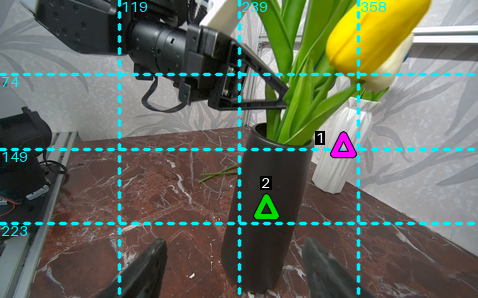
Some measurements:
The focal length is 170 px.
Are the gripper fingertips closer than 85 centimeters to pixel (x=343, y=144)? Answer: Yep.
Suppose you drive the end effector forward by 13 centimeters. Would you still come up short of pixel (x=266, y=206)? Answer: Nope.
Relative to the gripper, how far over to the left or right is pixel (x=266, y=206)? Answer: Approximately 3.8 centimeters to the right.
